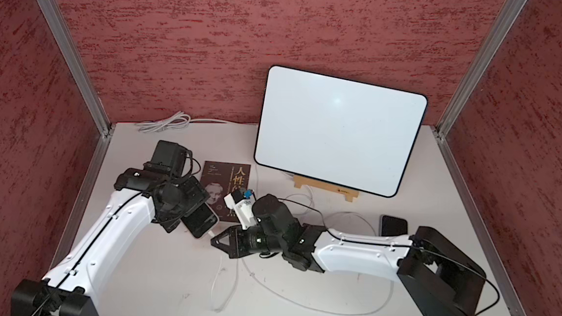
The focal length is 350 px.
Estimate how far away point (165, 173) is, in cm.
64.3
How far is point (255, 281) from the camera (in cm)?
89.1
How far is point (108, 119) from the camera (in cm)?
125.3
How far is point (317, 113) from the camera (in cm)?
91.8
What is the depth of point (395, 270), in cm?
50.3
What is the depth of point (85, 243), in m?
0.476
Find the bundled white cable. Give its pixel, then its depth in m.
(177, 120), 1.218 m
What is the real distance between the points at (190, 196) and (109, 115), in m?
0.658
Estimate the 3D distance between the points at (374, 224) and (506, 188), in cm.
36.5
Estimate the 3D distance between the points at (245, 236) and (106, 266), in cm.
32.7
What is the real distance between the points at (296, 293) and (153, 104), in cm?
76.0
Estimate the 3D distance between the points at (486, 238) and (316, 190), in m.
0.508
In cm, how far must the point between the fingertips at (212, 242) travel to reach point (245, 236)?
11.2
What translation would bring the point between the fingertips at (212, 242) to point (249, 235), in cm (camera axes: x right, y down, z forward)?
8.9, -3.4, -7.4
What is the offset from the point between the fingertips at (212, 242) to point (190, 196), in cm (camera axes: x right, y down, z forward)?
-3.8, -11.5, -6.8
